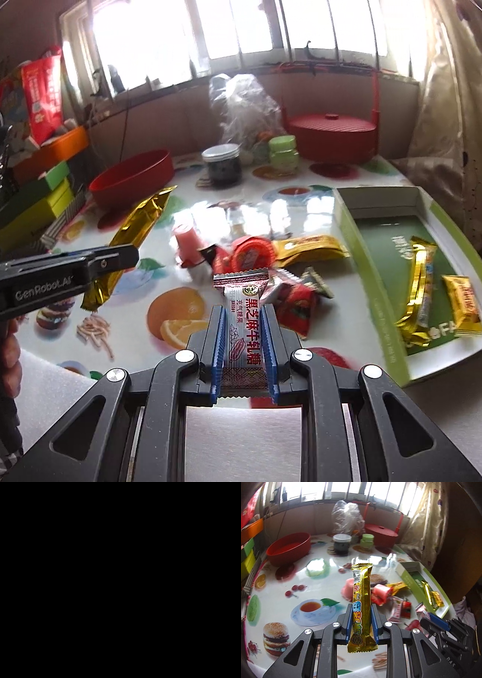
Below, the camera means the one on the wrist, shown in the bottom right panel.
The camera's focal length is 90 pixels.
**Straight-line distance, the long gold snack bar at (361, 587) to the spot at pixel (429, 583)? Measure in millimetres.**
358

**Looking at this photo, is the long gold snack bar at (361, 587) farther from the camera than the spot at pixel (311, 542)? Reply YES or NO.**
NO

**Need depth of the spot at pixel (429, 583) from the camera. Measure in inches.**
12.7

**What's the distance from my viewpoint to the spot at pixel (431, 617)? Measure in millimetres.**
122

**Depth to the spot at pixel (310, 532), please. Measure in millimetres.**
440

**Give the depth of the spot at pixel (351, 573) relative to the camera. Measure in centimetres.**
28.0

